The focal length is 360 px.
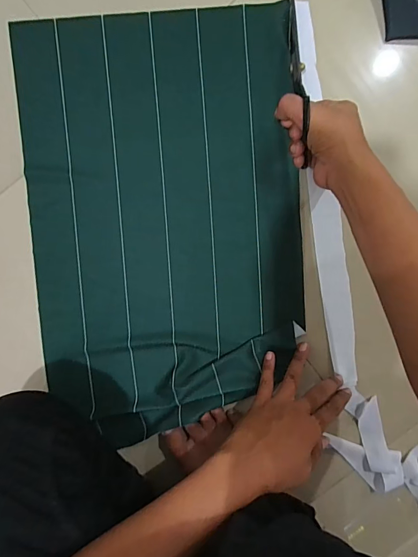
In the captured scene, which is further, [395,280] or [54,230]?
[54,230]

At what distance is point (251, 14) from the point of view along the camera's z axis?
1.465ft

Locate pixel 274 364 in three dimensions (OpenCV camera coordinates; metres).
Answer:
(0.088, 0.115, 0.480)

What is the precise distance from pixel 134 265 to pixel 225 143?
203 mm

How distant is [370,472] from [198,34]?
63.5 cm

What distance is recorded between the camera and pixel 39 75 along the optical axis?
0.460 meters

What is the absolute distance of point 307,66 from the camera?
0.450m

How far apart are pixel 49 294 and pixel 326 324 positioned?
1.244 feet

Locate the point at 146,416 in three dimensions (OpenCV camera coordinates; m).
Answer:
(-0.087, 0.192, 0.506)

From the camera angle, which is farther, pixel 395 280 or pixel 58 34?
pixel 58 34

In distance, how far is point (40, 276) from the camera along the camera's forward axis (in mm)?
490

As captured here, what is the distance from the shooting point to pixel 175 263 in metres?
0.485

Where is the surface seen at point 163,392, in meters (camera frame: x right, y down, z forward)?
(-0.062, 0.156, 0.499)

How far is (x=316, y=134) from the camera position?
14.64 inches

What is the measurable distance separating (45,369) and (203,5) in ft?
1.717

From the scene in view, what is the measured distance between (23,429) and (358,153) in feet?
1.421

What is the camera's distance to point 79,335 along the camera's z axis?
49.7cm

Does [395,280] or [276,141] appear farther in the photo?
[276,141]

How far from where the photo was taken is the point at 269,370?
478 mm

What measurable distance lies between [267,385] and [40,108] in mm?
463

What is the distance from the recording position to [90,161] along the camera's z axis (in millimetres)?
471
